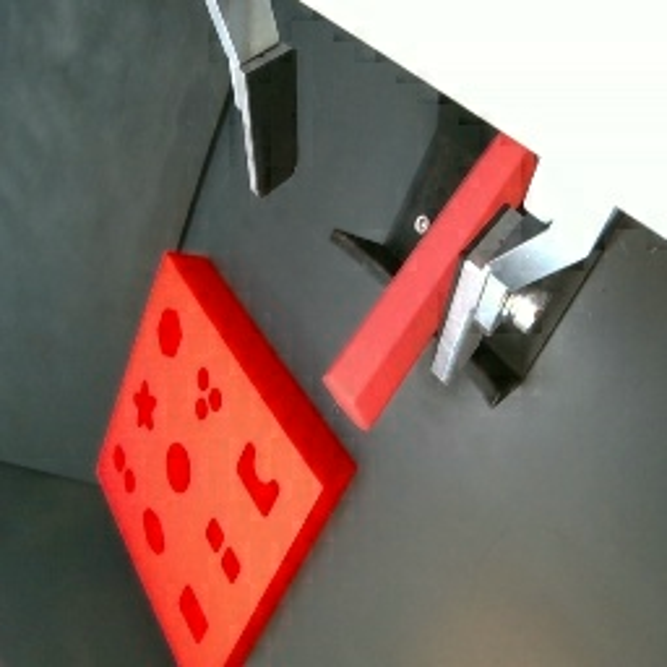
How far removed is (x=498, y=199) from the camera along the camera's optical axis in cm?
22.3

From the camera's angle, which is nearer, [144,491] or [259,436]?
[259,436]

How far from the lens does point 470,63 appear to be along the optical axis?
0.073m

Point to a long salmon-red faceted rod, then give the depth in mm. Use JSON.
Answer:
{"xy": [425, 277], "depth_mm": 210}

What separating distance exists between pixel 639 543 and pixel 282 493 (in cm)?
22.4

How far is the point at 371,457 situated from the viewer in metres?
0.322

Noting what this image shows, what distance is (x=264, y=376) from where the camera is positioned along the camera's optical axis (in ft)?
1.118

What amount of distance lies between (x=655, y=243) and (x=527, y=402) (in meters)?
0.094

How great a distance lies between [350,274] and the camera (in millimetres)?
329

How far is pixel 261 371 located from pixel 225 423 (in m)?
0.045

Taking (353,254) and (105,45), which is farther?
(105,45)

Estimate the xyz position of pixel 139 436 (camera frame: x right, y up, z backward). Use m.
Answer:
(-0.191, -0.077, -0.416)

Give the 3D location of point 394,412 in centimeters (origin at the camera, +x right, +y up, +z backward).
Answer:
(5.2, -4.4, -31.0)

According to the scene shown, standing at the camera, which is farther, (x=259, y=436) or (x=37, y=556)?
(x=37, y=556)

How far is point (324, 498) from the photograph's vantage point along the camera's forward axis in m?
0.304

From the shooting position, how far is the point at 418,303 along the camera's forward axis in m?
0.207

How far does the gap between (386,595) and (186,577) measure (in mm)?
188

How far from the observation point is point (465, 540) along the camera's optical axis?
0.923ft
